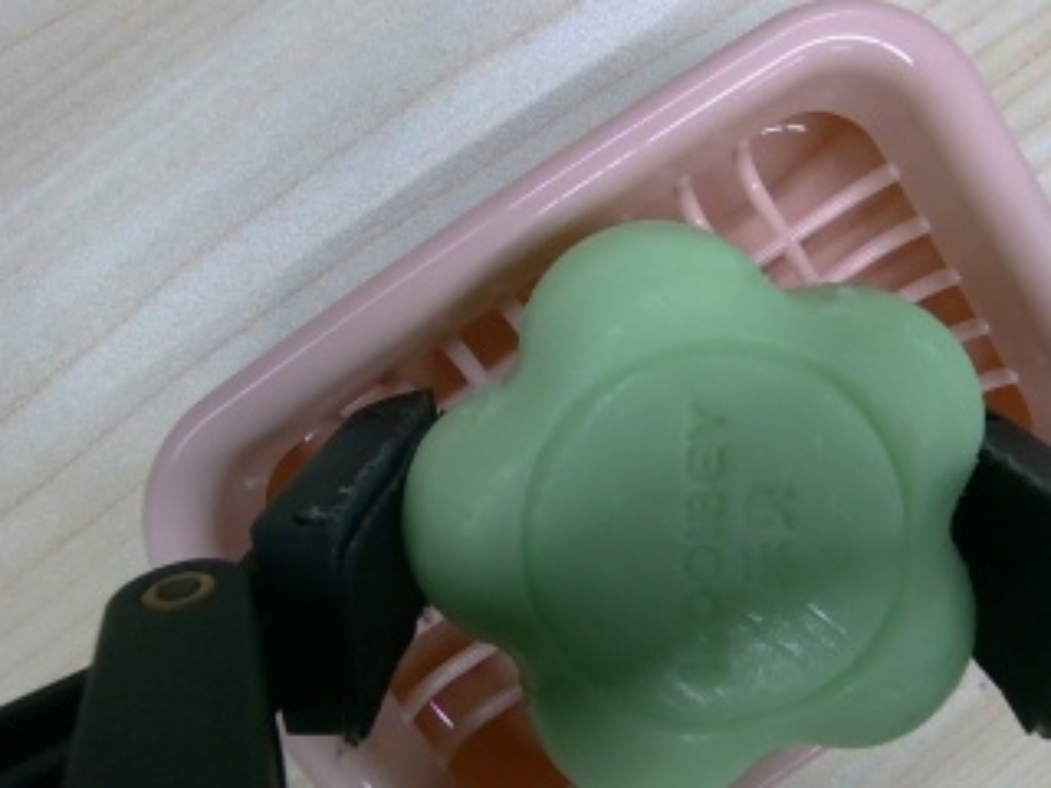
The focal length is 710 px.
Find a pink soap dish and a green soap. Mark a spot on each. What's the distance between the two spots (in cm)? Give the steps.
Pink soap dish: pixel (822, 146), depth: about 10.7 cm
Green soap: pixel (681, 497), depth: about 7.0 cm
Difference across the image: about 5.4 cm
Depth difference = 10.7 - 7.0 = 3.7 cm
Straight-line distance = sqrt(difference across the image^2 + depth difference^2) = sqrt(5.4^2 + 3.7^2) = 6.5 cm
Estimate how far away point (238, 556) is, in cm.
9.4
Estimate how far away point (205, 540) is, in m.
0.09
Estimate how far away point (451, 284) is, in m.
0.09
